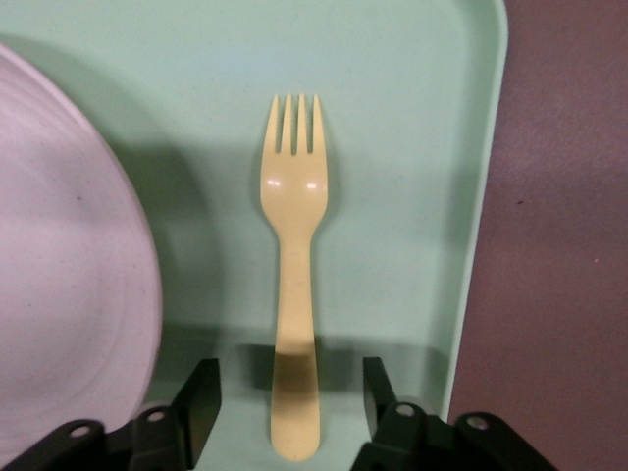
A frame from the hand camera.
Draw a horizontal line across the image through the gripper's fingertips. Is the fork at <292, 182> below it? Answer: No.
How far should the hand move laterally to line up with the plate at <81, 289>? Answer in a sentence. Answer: To line the gripper up with the plate at <81, 289>, it needs to move 0.088 m left.
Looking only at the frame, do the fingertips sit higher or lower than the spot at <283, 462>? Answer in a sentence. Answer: The fingertips are higher in the frame.
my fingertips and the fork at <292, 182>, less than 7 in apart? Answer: yes
